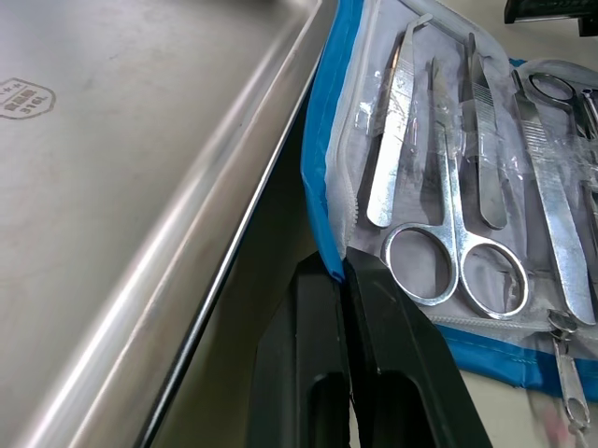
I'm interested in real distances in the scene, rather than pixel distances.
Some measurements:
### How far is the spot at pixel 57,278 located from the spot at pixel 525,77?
206mm

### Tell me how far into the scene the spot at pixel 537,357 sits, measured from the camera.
102mm

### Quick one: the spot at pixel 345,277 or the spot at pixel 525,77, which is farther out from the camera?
the spot at pixel 525,77

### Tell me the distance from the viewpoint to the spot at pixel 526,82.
171mm

